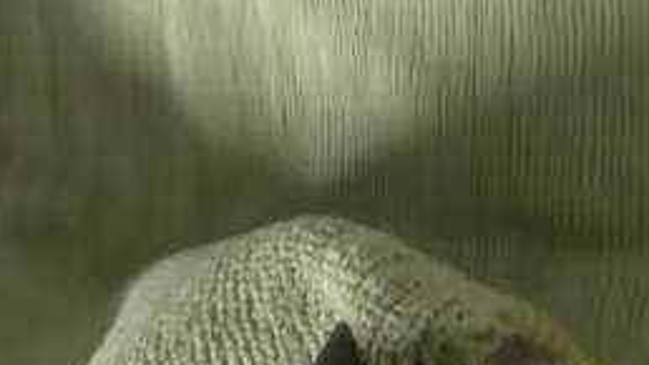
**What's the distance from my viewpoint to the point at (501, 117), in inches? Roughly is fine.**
about 7in

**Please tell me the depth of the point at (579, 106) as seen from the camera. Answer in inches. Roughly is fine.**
about 6in

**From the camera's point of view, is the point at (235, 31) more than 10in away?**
no

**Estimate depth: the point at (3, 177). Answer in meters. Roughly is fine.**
about 0.30m

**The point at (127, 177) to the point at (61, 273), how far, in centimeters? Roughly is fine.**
about 4cm

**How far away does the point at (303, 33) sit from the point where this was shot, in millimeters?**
about 202mm

